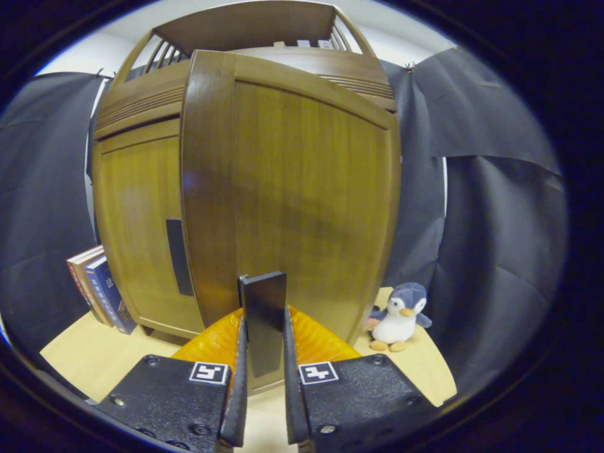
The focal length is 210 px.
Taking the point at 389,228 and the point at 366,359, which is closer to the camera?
the point at 366,359

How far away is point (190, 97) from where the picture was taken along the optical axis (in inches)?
3.44

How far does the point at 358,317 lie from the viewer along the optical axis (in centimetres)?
32.5

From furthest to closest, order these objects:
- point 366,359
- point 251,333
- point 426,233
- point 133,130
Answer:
point 426,233 → point 133,130 → point 251,333 → point 366,359

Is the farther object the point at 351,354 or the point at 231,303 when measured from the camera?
the point at 231,303

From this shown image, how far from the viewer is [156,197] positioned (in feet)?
0.83

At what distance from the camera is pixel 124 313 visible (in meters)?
0.35

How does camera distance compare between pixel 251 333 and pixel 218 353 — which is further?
pixel 251 333

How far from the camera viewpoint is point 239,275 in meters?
0.15

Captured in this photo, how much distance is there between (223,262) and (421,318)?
535 millimetres

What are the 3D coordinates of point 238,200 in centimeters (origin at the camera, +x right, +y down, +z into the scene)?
(-4.4, -2.1, 13.4)

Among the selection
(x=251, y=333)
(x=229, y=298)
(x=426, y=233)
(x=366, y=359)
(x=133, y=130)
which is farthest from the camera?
(x=426, y=233)

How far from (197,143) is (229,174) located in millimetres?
33

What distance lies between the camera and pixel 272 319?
0.13 meters

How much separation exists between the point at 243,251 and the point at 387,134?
0.24 metres

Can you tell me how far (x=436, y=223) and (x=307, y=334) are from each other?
1052 mm

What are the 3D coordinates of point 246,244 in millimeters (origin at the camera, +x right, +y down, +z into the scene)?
(-41, 15, 146)

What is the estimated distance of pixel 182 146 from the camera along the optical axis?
3.82 inches

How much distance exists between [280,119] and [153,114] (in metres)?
0.25

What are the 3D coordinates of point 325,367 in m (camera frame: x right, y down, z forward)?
(0.013, 0.065, 0.064)

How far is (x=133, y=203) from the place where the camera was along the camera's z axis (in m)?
0.25

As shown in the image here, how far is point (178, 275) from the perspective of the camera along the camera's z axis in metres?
0.26

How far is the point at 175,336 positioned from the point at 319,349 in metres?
0.57
